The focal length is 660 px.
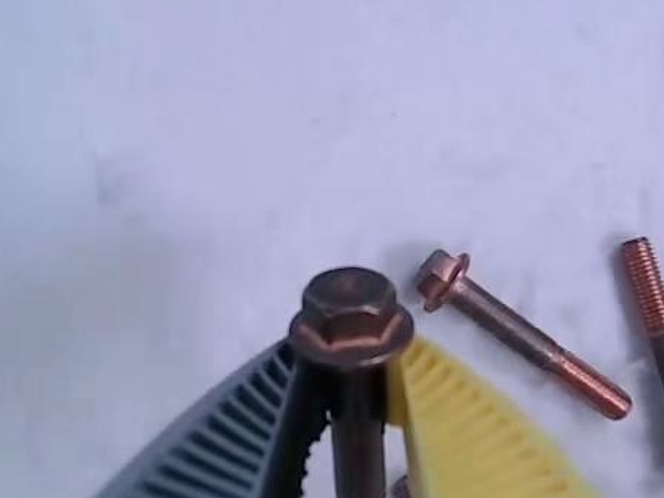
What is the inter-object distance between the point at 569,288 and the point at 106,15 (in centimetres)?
16.7

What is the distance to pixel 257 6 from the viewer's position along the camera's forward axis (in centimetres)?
20.9

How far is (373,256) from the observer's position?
0.665 feet

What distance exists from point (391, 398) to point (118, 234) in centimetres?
11.8

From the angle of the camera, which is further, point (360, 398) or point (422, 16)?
point (422, 16)

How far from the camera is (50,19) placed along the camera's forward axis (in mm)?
206

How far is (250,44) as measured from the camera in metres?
0.207

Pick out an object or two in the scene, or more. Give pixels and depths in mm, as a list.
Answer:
- bolt [350, 316]: 111 mm

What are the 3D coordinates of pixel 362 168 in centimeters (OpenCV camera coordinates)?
(0.9, -2.5, 20.5)

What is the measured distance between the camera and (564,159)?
8.18 inches

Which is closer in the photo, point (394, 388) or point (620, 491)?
point (394, 388)

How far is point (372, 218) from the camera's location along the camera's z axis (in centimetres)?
20.4

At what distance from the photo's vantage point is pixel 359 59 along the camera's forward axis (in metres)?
0.208

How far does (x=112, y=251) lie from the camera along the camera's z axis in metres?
0.200

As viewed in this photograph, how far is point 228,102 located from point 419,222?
2.75 inches

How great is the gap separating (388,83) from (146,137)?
77mm

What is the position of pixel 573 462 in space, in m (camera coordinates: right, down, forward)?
(0.073, 0.064, 0.199)
